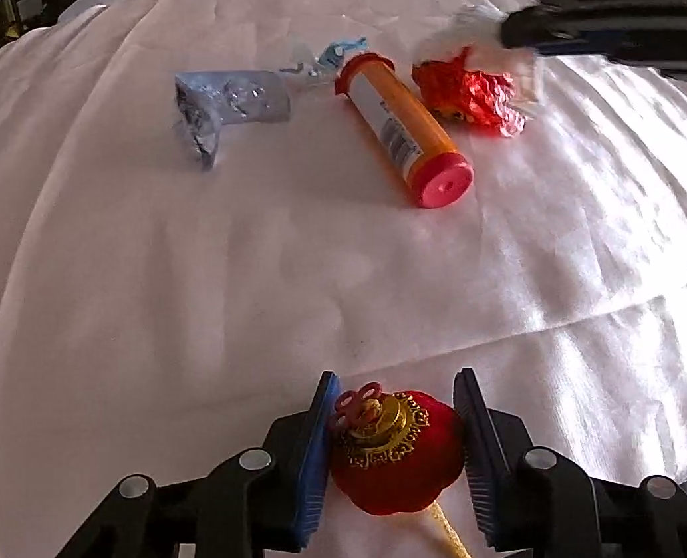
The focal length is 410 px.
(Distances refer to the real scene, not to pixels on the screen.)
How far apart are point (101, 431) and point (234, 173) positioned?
12.6 cm

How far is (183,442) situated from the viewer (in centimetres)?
12.1

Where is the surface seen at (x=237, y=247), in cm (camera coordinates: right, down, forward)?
(-4.3, -1.3, 16.3)

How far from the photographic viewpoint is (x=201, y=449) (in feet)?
0.393

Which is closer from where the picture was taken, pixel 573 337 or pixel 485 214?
pixel 573 337

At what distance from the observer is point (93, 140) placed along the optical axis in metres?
0.201

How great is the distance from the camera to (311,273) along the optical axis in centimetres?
15.7

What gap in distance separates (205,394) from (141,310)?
4.4 cm

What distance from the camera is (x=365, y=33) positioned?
0.895 feet

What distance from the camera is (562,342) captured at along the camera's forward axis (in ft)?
0.463

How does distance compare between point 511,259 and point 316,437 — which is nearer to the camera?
point 316,437

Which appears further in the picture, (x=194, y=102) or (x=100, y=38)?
(x=100, y=38)

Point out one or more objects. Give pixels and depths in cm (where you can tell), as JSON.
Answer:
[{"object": "red wrapper", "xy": [472, 94], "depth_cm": 18.7}, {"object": "pink tablecloth", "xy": [133, 284], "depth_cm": 15.2}, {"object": "blue plastic scrap", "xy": [332, 54], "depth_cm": 20.4}, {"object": "red lantern ornament", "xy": [399, 463], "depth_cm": 8.8}, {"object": "clear crumpled wrapper", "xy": [226, 108]}, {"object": "orange bottle", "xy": [399, 131], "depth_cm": 17.2}]

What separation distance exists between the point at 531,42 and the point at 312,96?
0.417ft

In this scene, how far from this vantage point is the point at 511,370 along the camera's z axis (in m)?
0.136

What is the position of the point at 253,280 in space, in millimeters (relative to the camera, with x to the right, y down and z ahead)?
(-35, 1, 155)

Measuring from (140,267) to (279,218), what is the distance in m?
0.063

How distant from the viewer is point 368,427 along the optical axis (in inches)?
3.66
